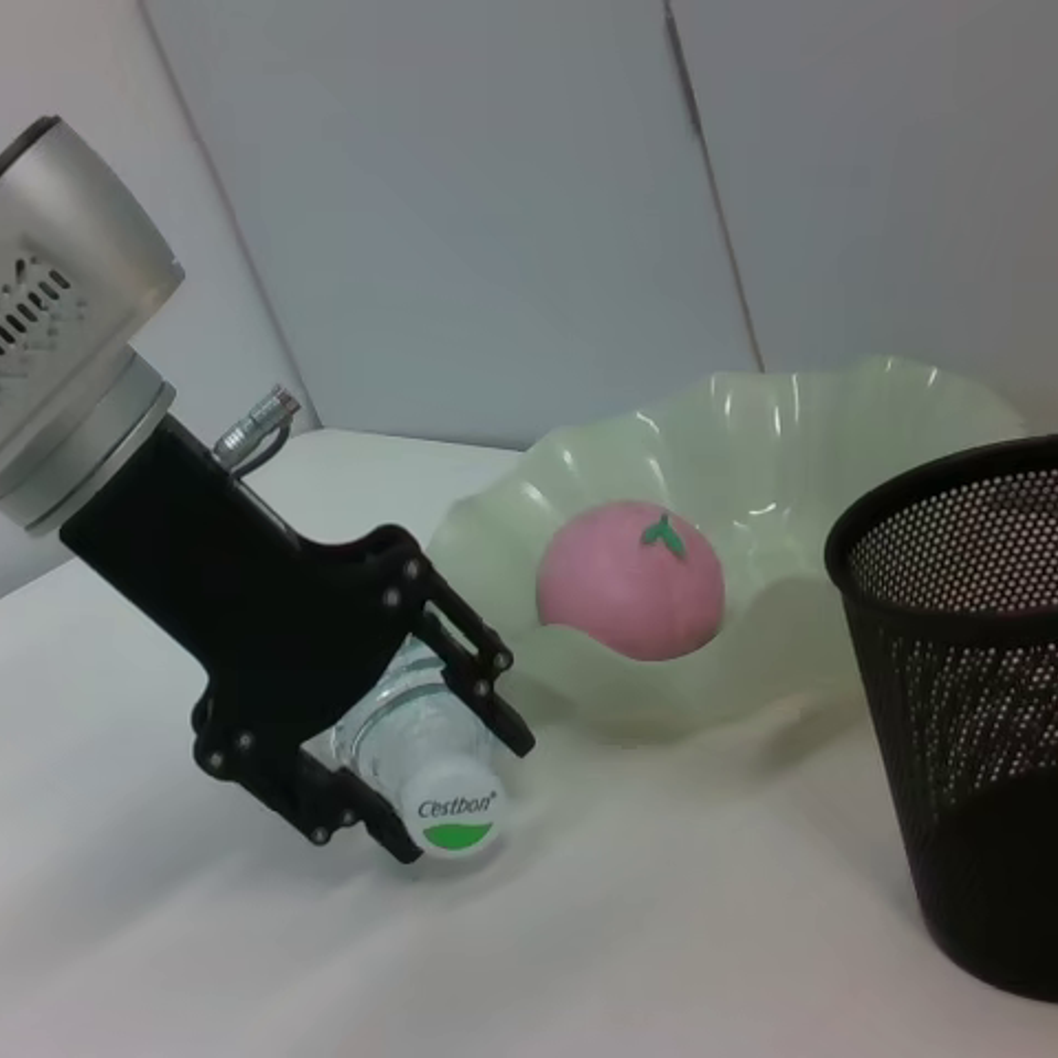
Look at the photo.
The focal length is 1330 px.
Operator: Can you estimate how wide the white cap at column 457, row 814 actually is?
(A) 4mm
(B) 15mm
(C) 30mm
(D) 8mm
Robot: C
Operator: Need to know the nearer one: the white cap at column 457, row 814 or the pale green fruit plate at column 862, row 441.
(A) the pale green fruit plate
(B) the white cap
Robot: B
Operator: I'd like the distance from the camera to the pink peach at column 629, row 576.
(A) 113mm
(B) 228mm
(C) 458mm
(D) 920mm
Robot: C
